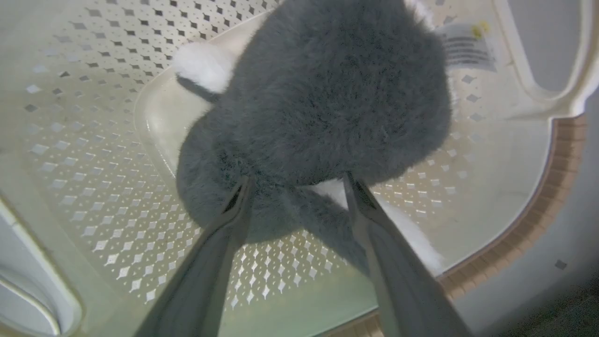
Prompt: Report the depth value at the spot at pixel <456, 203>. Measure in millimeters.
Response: The camera is 144 millimeters from the spot at pixel <456, 203>.

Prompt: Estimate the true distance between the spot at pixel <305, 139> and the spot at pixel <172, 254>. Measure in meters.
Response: It's about 0.153 meters.

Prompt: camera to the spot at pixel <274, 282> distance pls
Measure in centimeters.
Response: The camera is 16.3 centimeters from the spot at pixel <274, 282>.

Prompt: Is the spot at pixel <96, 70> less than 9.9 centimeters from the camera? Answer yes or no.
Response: No.

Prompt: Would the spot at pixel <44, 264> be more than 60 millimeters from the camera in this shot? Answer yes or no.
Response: Yes.

